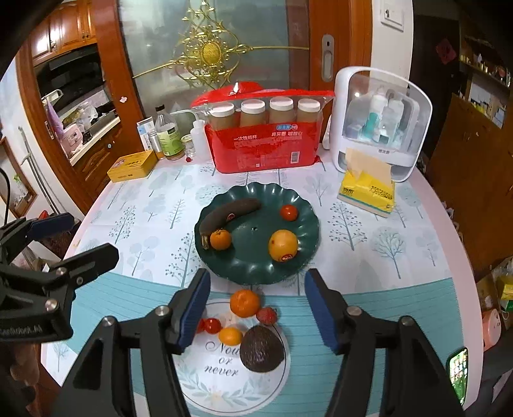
**Question:** depth check: the dark avocado @ [262, 352] vs the tangerine @ [244, 303], which is farther
**Answer:** I think the tangerine.

**Question:** The dark green plate — how wide is it in reality?
**Answer:** 235 mm wide.

**Question:** Quick one: depth of the tomato @ [289, 213]?
**Answer:** The tomato @ [289, 213] sits about 381 mm away.

**Question:** What's the z-distance of the blackened banana from the camera?
**Answer:** 376 mm.

